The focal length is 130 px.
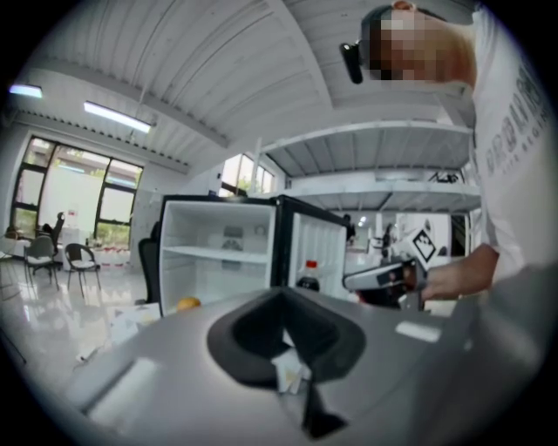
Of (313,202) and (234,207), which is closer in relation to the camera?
(234,207)

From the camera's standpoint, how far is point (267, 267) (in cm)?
34.8

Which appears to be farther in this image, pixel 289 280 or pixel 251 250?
pixel 251 250

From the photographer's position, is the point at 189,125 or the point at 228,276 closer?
the point at 228,276

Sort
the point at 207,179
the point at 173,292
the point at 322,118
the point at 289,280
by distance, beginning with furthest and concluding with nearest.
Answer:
the point at 207,179 > the point at 322,118 > the point at 173,292 > the point at 289,280

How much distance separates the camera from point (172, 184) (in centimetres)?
284.4

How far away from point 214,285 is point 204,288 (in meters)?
0.059

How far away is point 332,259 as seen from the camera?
0.491m

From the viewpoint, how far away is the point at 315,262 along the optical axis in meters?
0.326

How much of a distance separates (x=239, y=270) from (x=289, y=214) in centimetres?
37.6

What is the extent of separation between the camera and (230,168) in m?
4.259

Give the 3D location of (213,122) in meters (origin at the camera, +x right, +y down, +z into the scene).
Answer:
(-1.093, -1.651, 1.705)

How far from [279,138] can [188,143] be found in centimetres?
190.9

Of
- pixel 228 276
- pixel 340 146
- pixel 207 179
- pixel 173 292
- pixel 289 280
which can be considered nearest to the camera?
pixel 289 280

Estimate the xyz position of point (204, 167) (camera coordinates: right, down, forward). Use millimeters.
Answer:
(-1893, -1390, 2893)

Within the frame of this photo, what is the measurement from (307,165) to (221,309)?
52.98 inches

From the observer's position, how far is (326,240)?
45.8 centimetres

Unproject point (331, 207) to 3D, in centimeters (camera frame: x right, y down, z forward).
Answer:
(44.0, -13.0, 107.3)

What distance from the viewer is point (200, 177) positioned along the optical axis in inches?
137.94

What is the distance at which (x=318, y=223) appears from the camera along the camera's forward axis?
0.422 m

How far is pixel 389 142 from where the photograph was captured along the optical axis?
69.0cm

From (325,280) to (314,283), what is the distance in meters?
0.170

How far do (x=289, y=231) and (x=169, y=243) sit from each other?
0.416 m
